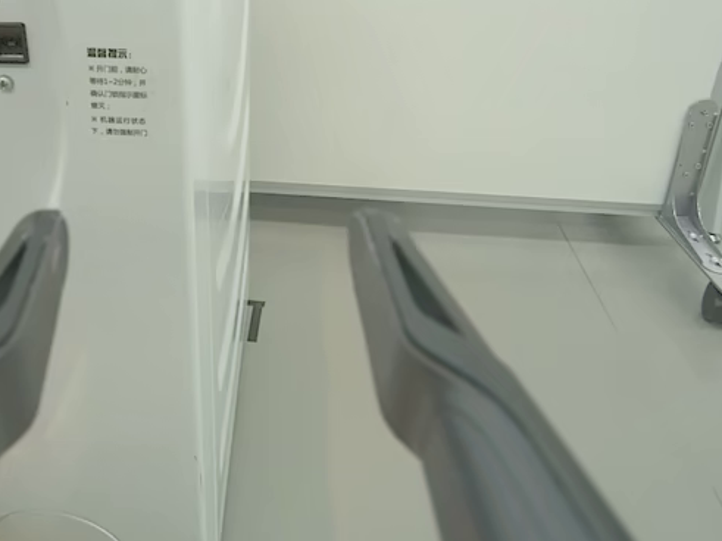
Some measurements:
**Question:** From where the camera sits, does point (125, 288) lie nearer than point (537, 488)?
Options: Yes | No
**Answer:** No

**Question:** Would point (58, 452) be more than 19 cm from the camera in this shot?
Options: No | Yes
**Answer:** Yes

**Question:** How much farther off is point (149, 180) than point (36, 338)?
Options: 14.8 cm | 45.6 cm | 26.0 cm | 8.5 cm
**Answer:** 26.0 cm

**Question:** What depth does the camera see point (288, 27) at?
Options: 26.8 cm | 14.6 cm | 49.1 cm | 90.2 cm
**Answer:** 90.2 cm

